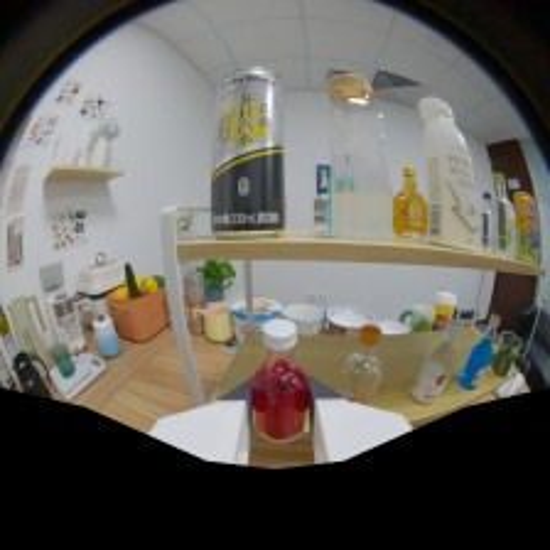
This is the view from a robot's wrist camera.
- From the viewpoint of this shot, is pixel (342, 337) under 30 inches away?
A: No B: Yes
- B
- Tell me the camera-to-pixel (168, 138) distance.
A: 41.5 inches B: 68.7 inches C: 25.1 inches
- A
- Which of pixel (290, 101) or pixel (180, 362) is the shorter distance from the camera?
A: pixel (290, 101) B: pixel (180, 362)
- B
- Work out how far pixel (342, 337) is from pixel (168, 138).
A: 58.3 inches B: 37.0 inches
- A
